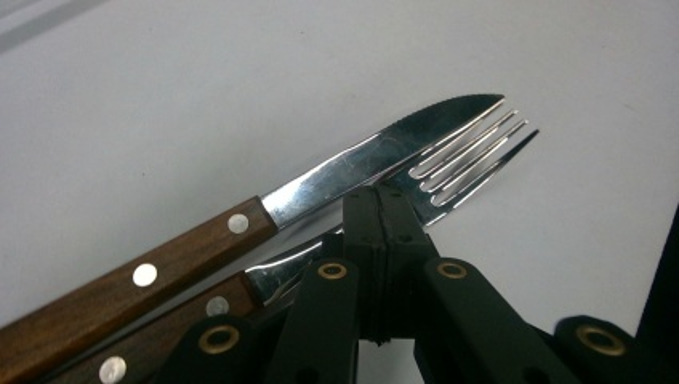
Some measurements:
In a mirror-image copy of the picture, is the handle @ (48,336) farther right than the blade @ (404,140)?
Answer: yes
Trimming the picture from its left side, which would disappear sooner: the blade or the handle?
Answer: the handle
If you index the photo as a matrix with rows counted from the top, does the blade sit in a later row than the handle?
Answer: no
